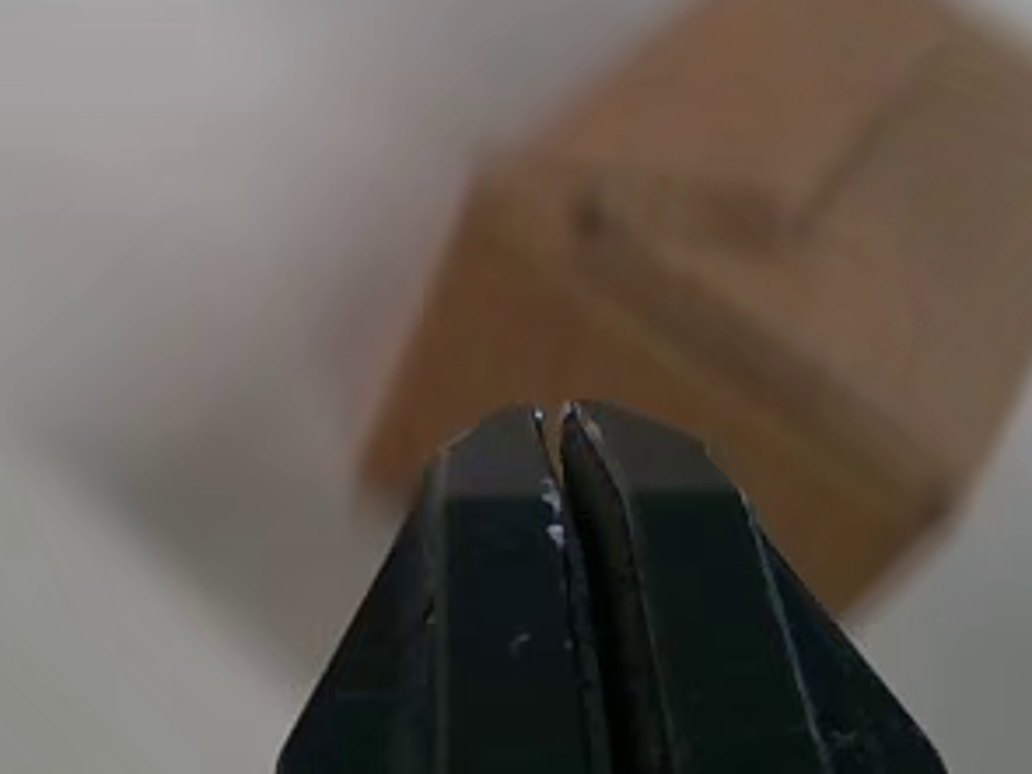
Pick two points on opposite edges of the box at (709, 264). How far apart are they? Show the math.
True span ≈ 6.7 cm
Endpoints: (499, 159), (1009, 414)
Span in pixels = √((1009 - 499)² + (414 - 159)²) = 570 px
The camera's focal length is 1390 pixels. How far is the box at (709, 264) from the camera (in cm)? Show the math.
Depth = focal length × true span / span in pixels = 1390 × 6.7 / 570 = 16.3 cm
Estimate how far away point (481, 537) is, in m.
0.07
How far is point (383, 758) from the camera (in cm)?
6.2
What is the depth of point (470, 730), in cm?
6.0
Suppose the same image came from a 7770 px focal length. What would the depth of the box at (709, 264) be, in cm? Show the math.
Depth = focal length × true span / span in pixels = 7770 × 6.7 / 570 = 91.3 cm
